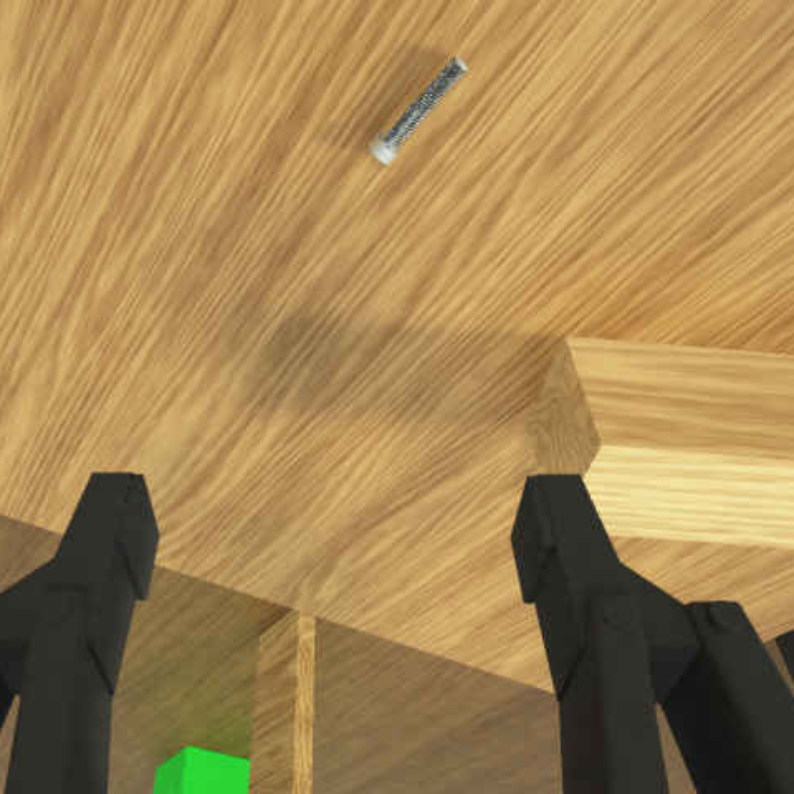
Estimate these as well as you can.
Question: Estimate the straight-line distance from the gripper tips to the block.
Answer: 5.2 inches

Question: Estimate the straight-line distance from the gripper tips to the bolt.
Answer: 4.2 inches

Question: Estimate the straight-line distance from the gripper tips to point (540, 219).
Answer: 4.8 inches

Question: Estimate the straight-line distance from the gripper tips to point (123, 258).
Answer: 4.9 inches

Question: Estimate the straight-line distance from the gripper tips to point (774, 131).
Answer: 6.2 inches

